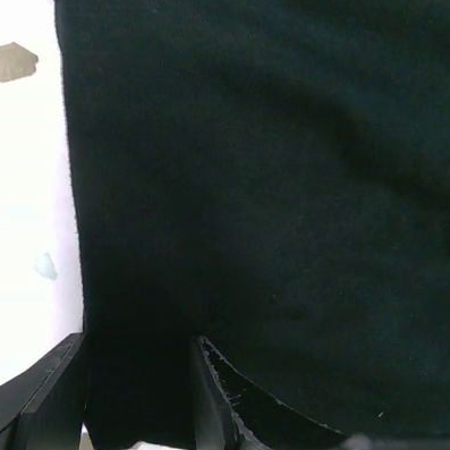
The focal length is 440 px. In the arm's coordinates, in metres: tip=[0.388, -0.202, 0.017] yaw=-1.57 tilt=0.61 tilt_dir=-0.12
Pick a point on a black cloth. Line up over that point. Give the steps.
Black cloth: at (295, 162)
Spot straight below the gripper: (137, 341)
Gap right in the image ≈ 0.048 m
Gap up in the image ≈ 0.060 m
Image right, in the arm's axes = (cos(yaw), sin(yaw)) = (cos(-1.57), sin(-1.57)) = (0.001, -1.000)
Image up, in the arm's axes = (-sin(yaw), cos(yaw)) = (1.000, 0.001)
Move = gap right · image right + gap up · image up = 0.048 · (0.001, -1.000) + 0.060 · (1.000, 0.001) = (0.060, -0.048) m
New position = tip + move = (0.388, -0.202) + (0.060, -0.048) = (0.448, -0.250) m
Length of the move = √(0.060² + (-0.048)²) = 0.077 m
Lined up before the move (within 0.02 m)? 0.077 ≥ 0.02, so no
